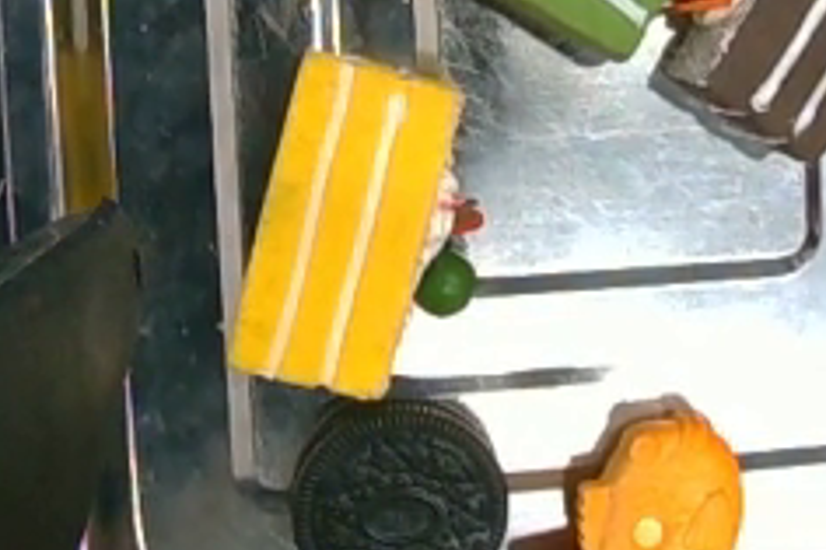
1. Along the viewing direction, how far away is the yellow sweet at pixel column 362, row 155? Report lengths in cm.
26.2 cm
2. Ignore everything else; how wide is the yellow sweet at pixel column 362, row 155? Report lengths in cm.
3.2 cm
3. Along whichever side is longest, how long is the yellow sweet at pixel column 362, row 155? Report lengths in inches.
2.5 in
